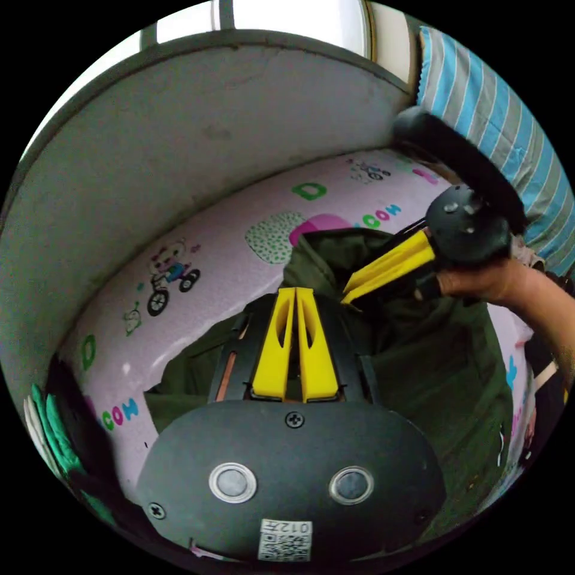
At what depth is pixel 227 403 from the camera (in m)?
0.050

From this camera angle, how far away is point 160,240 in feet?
1.204

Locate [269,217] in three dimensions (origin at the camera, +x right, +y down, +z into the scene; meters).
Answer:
(-0.048, -0.174, 0.366)

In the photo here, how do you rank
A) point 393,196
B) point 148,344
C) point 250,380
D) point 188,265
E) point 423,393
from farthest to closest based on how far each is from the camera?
point 393,196
point 188,265
point 148,344
point 423,393
point 250,380

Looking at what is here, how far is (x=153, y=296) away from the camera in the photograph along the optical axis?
285mm

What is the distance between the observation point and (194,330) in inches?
9.75

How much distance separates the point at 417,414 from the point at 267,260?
33.0 cm

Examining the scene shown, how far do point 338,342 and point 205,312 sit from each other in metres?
0.248

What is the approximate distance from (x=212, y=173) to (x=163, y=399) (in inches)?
20.11

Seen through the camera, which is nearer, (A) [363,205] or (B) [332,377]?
(B) [332,377]

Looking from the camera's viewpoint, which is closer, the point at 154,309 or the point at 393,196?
the point at 154,309

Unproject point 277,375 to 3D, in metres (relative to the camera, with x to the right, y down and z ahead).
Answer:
(-0.006, 0.035, 0.067)

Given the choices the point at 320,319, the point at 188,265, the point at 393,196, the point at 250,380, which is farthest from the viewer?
the point at 393,196

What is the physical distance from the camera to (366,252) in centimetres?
24.3

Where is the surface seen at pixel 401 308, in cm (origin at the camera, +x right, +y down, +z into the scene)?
(14.7, 2.0, 19.5)

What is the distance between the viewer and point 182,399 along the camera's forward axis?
16.0 centimetres

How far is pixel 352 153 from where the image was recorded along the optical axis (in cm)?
58.8

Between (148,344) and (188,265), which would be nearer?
(148,344)

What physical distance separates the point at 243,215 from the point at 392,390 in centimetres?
44.0

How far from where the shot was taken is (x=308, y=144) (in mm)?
457

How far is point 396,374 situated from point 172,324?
349 millimetres

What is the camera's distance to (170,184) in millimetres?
310

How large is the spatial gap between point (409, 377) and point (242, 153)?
0.606 metres
